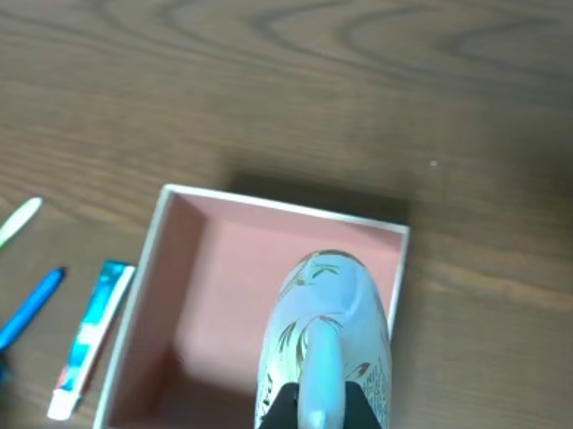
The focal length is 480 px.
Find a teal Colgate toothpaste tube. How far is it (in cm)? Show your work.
Position in the image: (117, 273)
Endpoints: (56, 419), (121, 262)
Size in pixels = √((121 - 56)² + (419 - 262)²) = 170 px
Real size ≈ 14.8 cm
Distance from the camera = focal length · real size / size in pixels = 480 · 14.8 / 170 = 41.8 cm
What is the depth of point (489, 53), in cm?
46.3
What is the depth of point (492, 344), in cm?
40.3
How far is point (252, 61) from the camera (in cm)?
49.3
